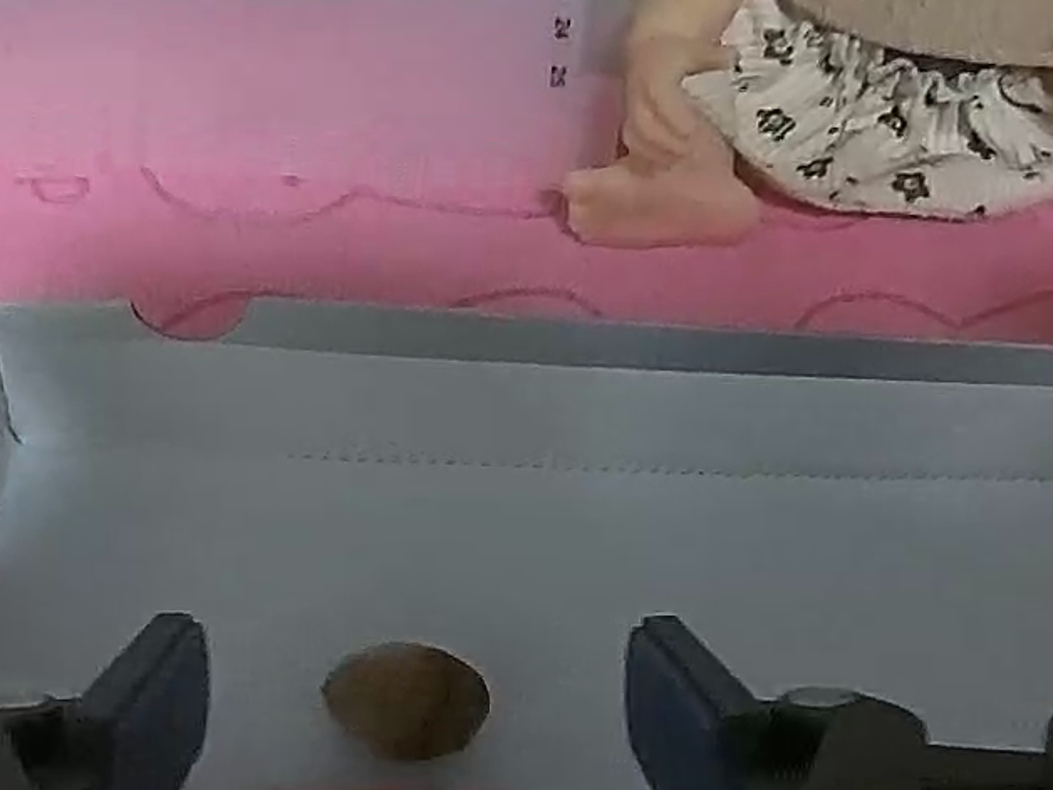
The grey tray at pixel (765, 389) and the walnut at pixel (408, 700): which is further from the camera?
The grey tray

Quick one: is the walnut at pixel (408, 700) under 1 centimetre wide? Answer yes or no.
No

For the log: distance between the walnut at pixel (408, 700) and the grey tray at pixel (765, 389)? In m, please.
0.090 metres

